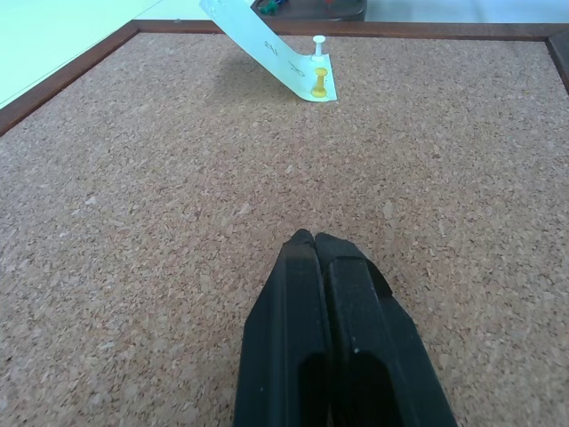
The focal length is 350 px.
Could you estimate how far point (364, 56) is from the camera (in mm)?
196

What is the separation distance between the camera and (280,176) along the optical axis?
0.134m

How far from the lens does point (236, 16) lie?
168mm

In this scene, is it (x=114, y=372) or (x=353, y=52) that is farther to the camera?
(x=353, y=52)

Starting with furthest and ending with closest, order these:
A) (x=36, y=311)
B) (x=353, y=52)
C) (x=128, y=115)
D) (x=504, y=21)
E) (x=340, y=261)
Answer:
1. (x=504, y=21)
2. (x=353, y=52)
3. (x=128, y=115)
4. (x=36, y=311)
5. (x=340, y=261)

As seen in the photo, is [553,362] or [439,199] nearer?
[553,362]

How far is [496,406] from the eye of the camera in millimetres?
77

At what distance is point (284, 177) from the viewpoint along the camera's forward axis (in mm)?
133

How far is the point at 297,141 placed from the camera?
0.484 ft

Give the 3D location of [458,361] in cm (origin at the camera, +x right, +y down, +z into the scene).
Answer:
(4.2, 3.6, 8.4)

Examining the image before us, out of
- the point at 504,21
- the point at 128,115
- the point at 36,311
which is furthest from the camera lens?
the point at 504,21

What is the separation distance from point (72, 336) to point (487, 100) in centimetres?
18.4

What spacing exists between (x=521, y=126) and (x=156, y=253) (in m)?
0.150

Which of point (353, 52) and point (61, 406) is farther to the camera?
point (353, 52)

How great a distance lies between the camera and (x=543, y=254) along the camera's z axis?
10.2 cm

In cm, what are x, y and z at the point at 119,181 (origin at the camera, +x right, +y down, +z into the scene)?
(-6.7, -1.4, 14.0)

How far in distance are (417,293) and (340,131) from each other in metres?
0.080

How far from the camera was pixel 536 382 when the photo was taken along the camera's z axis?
0.080 metres

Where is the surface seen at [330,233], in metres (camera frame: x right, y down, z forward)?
(0.015, 0.006, 0.113)

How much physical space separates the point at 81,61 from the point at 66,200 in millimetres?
136

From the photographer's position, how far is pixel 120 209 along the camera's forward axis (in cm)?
12.9

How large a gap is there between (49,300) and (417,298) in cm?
10.9

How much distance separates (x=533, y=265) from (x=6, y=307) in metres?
0.157
